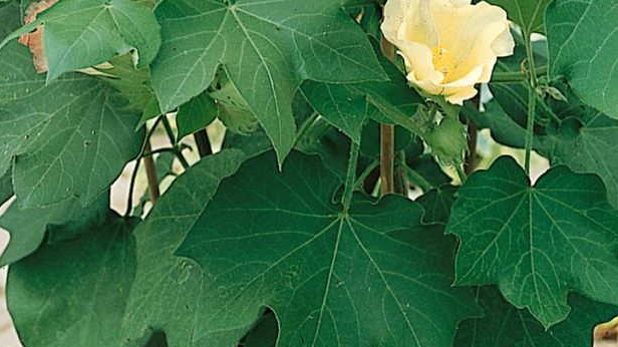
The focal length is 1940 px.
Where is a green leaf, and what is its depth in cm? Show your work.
Location: (328, 266)
Edge pixels: (202, 215), (476, 314)
Size in pixels = √((476 − 202)² + (314 − 215)²) = 291 px
Real size ≈ 18.5 cm
Depth = focal length × real size ÷ size in pixels = 1940 × 18.5 ÷ 291 = 123.3 cm
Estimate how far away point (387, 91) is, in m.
1.144
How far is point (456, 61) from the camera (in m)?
1.143
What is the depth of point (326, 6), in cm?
112.3
